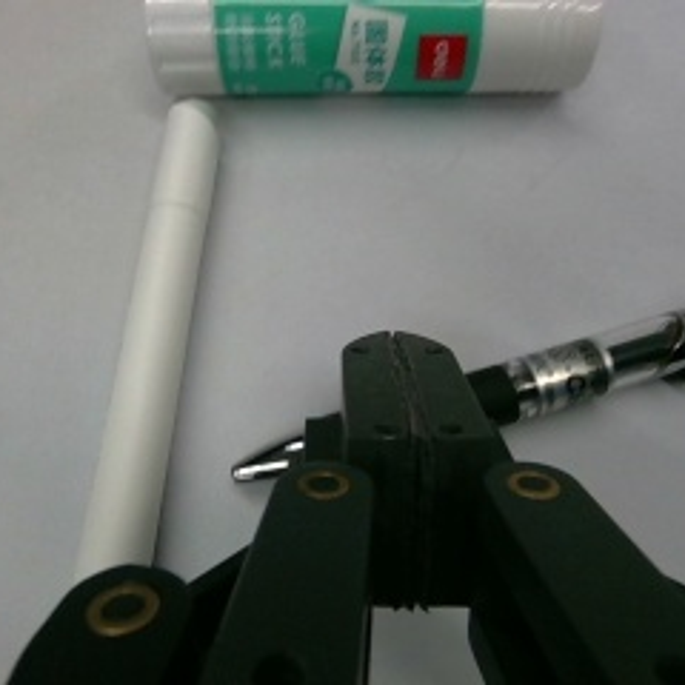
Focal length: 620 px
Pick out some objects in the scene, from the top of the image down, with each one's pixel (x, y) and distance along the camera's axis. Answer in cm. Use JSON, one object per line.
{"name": "white green glue stick", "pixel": [195, 47], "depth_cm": 13.2}
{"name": "white stylus pen", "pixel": [124, 503], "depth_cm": 11.1}

